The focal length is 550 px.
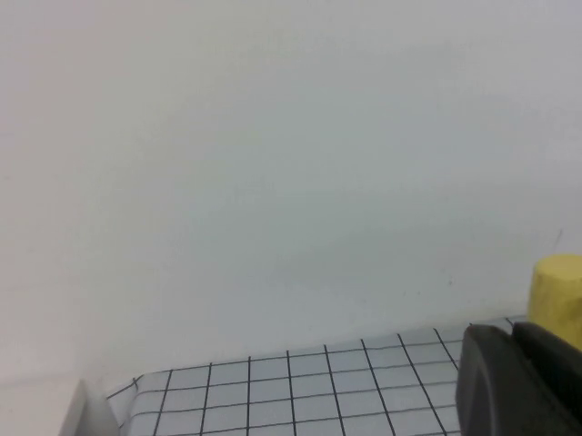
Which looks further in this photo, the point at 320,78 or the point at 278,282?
the point at 278,282

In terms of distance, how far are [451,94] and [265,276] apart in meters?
0.292

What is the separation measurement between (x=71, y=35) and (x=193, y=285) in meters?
0.291

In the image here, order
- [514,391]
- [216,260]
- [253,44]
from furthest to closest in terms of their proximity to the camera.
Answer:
[216,260] > [253,44] > [514,391]

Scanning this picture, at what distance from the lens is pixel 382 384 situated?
2.014 feet

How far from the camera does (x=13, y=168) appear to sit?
0.566 meters

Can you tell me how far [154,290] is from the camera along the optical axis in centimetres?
63.8

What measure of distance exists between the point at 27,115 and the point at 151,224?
0.532 ft

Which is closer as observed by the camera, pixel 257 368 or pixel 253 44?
pixel 253 44

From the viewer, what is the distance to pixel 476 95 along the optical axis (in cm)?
60.4

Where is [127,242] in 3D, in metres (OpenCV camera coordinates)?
(-0.182, 0.021, 0.612)

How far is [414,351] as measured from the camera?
0.675 metres

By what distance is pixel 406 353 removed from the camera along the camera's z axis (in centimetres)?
67.0

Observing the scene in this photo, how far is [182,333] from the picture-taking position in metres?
0.664

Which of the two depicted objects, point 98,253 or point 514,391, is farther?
point 98,253

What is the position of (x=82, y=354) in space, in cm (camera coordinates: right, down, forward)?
(-24.7, 15.4, 65.5)

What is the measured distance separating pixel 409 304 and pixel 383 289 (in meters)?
0.043

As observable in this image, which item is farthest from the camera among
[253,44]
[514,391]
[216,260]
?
[216,260]

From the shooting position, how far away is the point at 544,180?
2.145ft

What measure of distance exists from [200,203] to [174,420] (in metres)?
0.232

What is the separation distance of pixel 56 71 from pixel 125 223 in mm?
168

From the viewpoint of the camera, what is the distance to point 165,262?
0.627m

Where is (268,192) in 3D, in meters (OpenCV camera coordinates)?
(-0.027, -0.035, 0.613)
